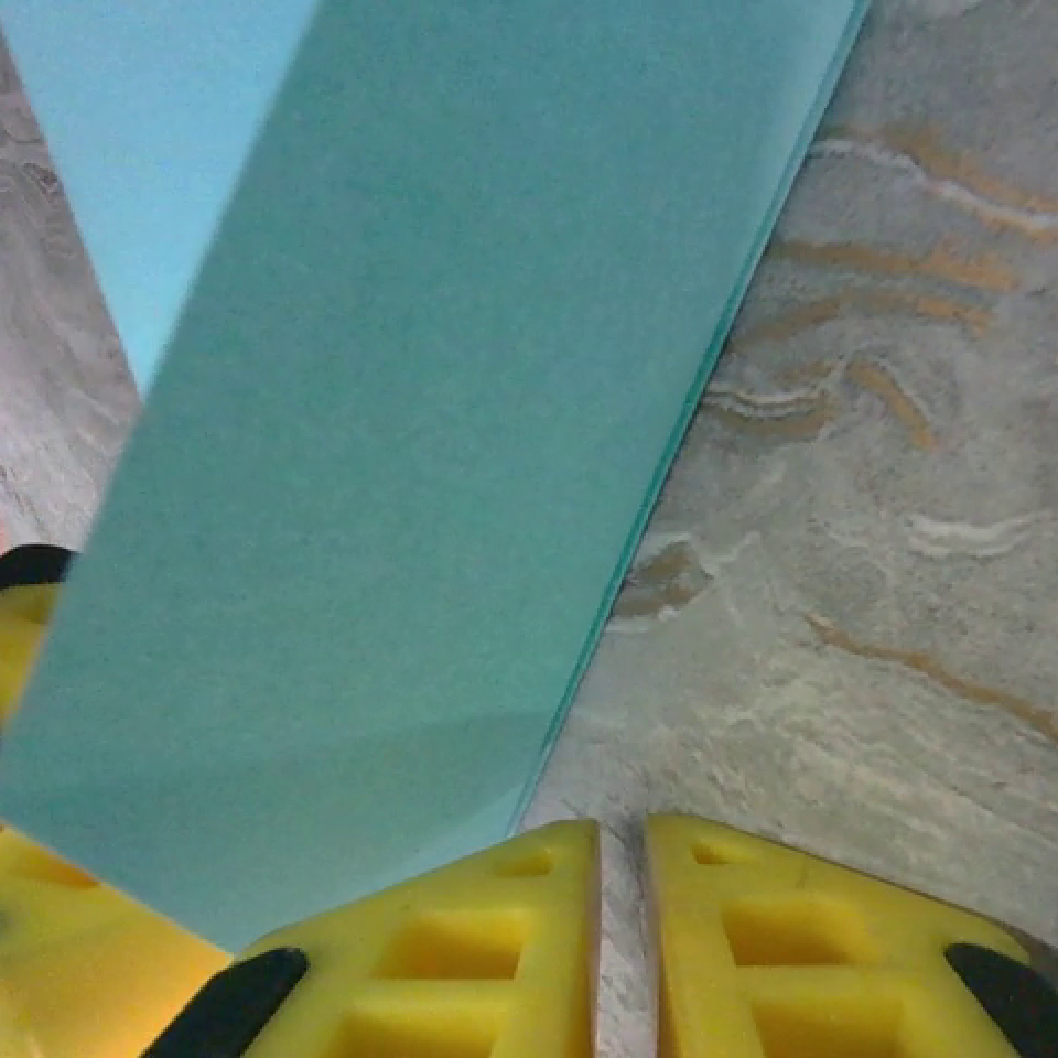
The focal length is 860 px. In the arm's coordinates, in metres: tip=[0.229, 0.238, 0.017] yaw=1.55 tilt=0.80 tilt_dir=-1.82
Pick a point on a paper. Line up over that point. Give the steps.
Paper: at (371, 662)
Where the gripper would land: (645, 843)
Offset right in the picture: about -0.009 m
Offset up in the picture: about 0.028 m
Picture right, in the arm's axes = (cos(yaw), sin(yaw)) = (cos(1.55), sin(1.55)) = (0.021, 1.000)
Picture up, in the arm's axes = (-sin(yaw), cos(yaw)) = (-1.000, 0.021)
Move = offset right * picture right + offset up * picture up = -0.009 * (0.021, 1.000) + 0.028 * (-1.000, 0.021) = (-0.028, -0.008) m
Target = tip + move = (0.229, 0.238) + (-0.028, -0.008) = (0.201, 0.230) m
Length of the move = sqrt((-0.028)^2 + (-0.008)^2) = 0.029 m
Lined up before the move (within 0.02 m)? 0.029 >= 0.02, so no
